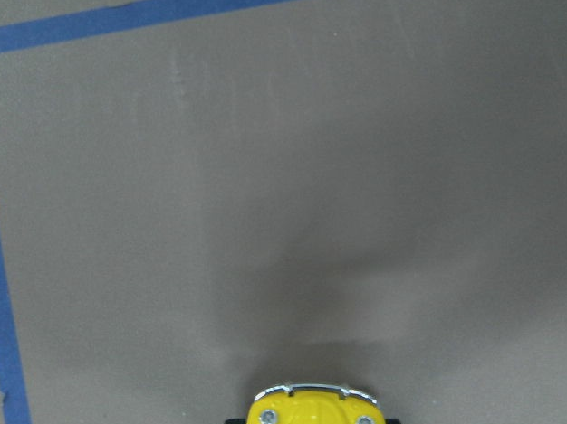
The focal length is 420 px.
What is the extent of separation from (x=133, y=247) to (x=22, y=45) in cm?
9.0

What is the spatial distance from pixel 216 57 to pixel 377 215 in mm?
88

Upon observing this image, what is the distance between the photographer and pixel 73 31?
16.4 centimetres

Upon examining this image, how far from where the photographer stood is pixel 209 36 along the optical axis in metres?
0.165

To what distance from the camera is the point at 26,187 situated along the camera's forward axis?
162 millimetres

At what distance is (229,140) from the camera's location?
0.538ft

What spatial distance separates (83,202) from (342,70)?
0.371 ft

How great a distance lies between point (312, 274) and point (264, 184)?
4.0 centimetres

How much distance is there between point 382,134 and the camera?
165mm

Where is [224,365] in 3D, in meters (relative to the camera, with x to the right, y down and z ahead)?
(-0.023, 0.060, 0.162)

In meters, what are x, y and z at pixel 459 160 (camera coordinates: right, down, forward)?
(0.069, -0.020, 0.165)

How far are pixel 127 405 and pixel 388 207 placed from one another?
127 mm

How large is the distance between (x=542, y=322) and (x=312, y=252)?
95 mm

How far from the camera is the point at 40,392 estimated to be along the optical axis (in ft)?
0.527

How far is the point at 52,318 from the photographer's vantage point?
161mm

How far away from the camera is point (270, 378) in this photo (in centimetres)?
16.2

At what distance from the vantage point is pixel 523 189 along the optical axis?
0.166m

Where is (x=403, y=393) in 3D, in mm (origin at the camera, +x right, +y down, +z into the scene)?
(47, 71, 163)
